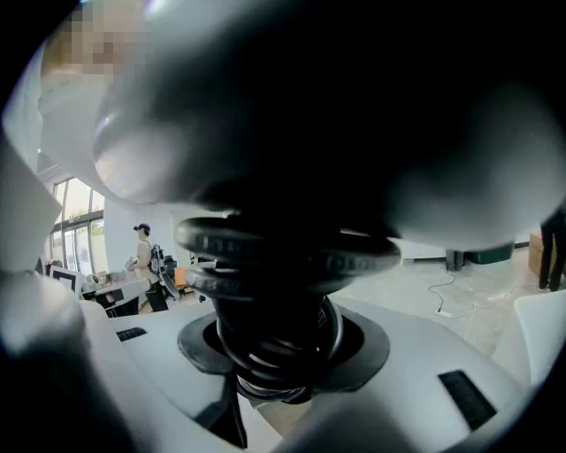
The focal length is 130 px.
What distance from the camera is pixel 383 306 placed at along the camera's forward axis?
128.2 centimetres
